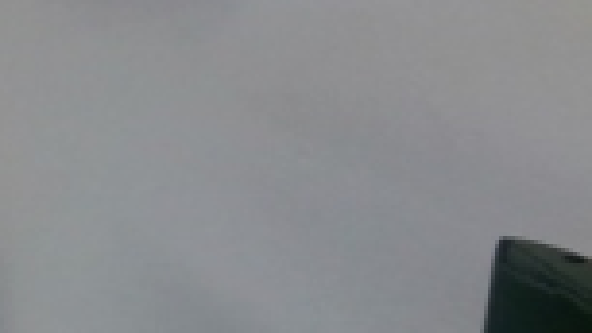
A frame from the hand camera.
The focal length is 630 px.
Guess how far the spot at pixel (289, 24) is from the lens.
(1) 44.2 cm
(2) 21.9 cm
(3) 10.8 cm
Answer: 2
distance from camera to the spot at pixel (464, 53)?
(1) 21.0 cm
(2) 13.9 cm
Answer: 1
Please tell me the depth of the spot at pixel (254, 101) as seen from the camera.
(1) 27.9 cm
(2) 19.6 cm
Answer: 2
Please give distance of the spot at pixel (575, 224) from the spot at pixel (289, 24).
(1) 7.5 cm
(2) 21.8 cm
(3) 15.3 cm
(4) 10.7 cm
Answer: 4
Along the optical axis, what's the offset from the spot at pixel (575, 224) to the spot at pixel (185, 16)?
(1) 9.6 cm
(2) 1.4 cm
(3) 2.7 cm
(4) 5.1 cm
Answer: 4
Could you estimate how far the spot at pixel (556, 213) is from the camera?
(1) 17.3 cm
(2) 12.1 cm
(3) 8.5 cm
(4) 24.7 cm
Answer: 1
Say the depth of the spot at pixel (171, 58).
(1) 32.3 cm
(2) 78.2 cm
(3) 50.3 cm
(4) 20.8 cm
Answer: 4
